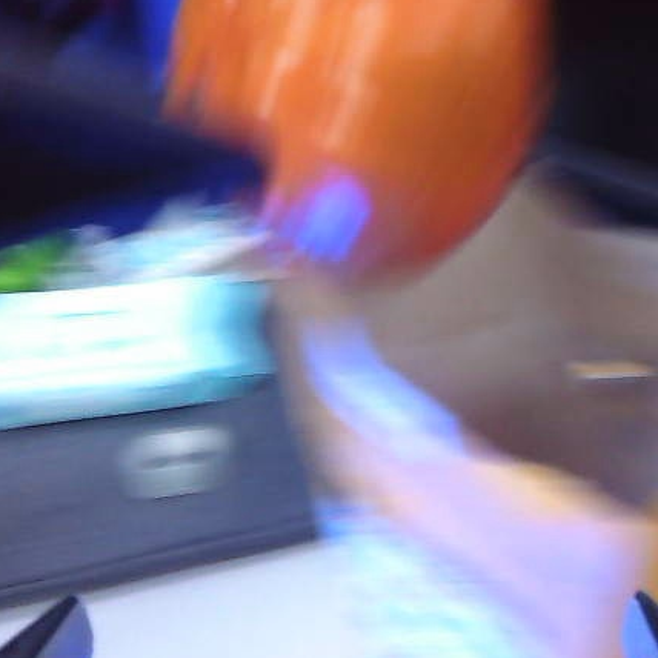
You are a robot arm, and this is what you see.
Question: Hey, is the blurred orange at [362, 103] within 13 cm of your fingertips right now?
A) No B) Yes
Answer: B)

